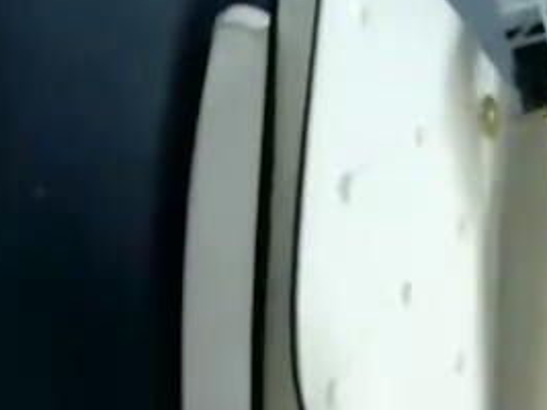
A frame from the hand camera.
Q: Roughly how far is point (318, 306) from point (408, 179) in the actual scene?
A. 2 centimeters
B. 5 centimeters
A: B
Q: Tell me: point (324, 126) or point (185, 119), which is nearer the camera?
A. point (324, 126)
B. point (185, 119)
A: A
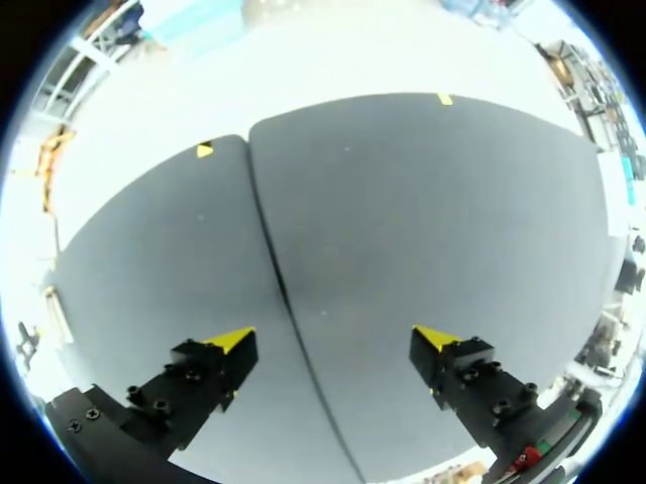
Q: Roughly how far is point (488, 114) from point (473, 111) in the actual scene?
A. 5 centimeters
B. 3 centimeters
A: B
